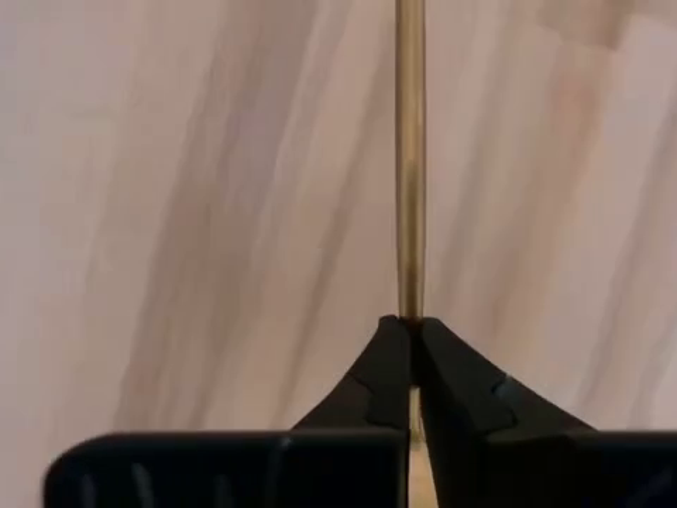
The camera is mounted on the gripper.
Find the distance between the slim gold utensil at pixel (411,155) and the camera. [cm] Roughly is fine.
Approximately 14 cm.
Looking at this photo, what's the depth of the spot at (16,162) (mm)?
Approximately 149 mm.
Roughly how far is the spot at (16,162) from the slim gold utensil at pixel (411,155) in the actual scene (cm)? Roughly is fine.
Approximately 12 cm.
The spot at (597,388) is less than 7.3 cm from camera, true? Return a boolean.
False
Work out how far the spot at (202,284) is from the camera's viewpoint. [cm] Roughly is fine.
Approximately 15 cm.
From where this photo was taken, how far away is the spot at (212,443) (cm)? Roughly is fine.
Approximately 4 cm.
